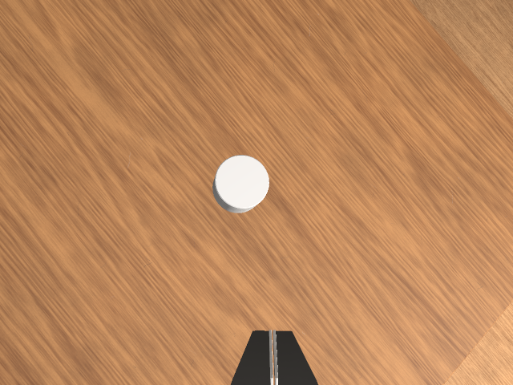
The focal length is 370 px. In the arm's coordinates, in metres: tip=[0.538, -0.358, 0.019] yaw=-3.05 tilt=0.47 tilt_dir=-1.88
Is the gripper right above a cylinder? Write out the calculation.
Cylinder: at (240, 184)
Spot straight below the gripper: (250, 315)
Gap right in the picture ≈ -0.011 m
Gap up in the picture ≈ 0.082 m
Picture right, in the arm's axes = (cos(yaw), sin(yaw)) = (cos(-3.05), sin(-3.05)) = (-0.996, -0.091)
Picture up, in the arm's axes = (-sin(yaw), cos(yaw)) = (0.091, -0.996)
Move = gap right × picture right + gap up × picture up = -0.011 × (-0.996, -0.091) + 0.082 × (0.091, -0.996) = (0.018, -0.081) m
Goal = tip + move = (0.538, -0.358) + (0.018, -0.081) = (0.556, -0.439) m
Distance to move = √(0.018² + (-0.081)²) = 0.083 m
Lined up (within 0.02 m)? 0.083 ≥ 0.02, so no
